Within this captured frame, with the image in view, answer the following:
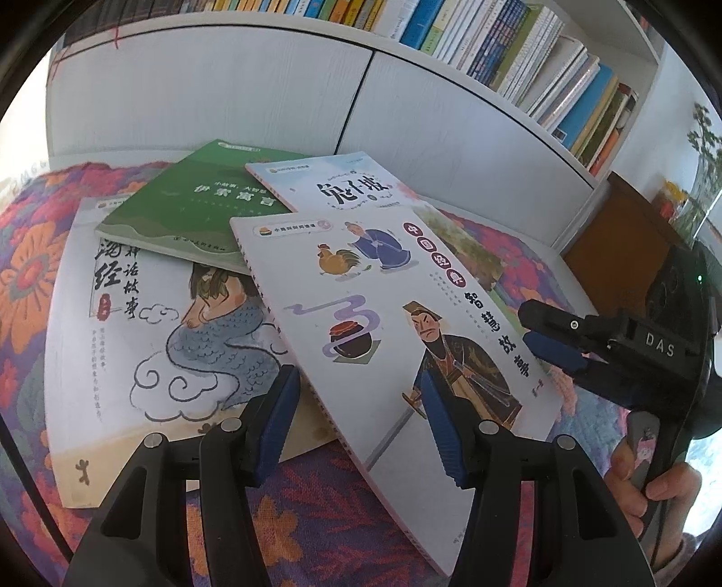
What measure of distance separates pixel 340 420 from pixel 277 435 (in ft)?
0.129

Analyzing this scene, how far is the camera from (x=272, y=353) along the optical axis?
0.129m

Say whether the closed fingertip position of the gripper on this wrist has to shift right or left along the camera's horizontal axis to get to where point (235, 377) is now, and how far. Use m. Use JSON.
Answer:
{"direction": "left", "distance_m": 0.056}

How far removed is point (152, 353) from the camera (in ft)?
0.344

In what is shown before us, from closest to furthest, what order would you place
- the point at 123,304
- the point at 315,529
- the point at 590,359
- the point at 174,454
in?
the point at 174,454 → the point at 315,529 → the point at 123,304 → the point at 590,359

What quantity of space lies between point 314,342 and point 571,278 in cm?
52.5

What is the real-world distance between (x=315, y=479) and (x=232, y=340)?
7.7cm

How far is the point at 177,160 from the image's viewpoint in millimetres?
237

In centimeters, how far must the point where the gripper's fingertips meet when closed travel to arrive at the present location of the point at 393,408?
2.5

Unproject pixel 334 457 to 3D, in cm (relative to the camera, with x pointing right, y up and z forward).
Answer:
(-1.1, -7.0, 11.0)

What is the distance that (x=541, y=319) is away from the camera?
14.4 centimetres

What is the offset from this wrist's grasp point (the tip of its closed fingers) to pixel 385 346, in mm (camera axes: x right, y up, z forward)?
(14, 11, 15)

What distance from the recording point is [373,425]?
0.385 feet

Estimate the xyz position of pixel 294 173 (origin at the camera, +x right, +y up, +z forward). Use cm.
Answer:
(-5.9, 11.8, 23.4)

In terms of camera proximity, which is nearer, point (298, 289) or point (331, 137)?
point (298, 289)

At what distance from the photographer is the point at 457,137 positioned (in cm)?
31.6

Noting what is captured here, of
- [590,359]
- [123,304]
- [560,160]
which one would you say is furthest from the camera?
[560,160]

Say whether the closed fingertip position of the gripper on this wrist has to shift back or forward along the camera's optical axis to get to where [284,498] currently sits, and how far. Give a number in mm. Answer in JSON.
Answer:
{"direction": "back", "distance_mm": 40}

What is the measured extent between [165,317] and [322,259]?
0.099 meters

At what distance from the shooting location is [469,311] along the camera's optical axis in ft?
0.622

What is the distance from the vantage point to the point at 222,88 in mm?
224

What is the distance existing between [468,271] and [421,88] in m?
0.238

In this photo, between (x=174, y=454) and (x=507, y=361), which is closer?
(x=174, y=454)

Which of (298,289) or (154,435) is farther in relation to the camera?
(298,289)

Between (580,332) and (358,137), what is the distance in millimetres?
321

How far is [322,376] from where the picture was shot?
12.3cm

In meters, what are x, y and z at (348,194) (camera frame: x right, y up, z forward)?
(-0.009, 0.097, 0.241)
